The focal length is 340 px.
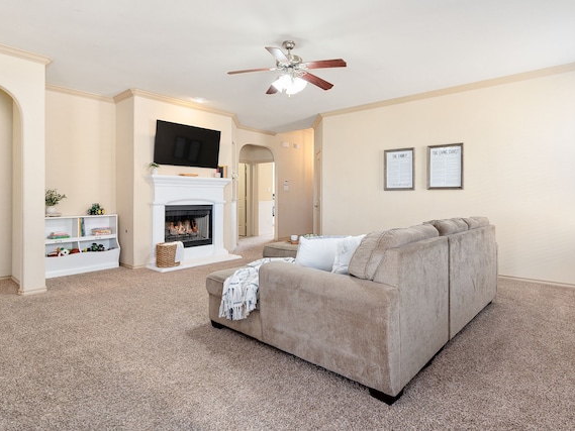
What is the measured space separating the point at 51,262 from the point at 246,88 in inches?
133

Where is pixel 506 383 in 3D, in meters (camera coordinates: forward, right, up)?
(1.85, 1.21, -0.92)

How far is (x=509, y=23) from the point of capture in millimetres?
2878

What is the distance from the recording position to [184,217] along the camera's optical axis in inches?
216

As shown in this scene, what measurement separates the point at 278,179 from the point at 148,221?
3.55 metres

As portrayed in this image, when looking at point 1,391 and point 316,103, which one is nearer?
point 1,391

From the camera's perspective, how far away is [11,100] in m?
4.14

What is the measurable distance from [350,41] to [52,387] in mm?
3496

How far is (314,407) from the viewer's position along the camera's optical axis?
163cm

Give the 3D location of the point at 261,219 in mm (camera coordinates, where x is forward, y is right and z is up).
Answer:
(9030, -707, -108)

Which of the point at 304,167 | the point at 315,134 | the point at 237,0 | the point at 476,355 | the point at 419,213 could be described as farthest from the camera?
the point at 304,167

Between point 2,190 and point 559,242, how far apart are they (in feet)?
21.8

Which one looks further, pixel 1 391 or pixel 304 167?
pixel 304 167

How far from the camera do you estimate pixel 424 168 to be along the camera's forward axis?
480 cm

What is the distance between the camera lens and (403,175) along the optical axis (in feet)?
16.3

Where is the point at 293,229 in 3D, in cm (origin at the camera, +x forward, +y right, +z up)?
(823, 15, -35)

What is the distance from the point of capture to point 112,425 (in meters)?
1.50

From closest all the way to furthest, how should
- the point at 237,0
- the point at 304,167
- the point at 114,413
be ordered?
the point at 114,413 → the point at 237,0 → the point at 304,167

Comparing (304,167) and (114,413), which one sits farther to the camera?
(304,167)

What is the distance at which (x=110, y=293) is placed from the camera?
3.56 metres

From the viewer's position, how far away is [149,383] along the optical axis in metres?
1.84

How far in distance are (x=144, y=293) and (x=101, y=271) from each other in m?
1.49

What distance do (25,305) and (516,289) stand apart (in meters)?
5.04
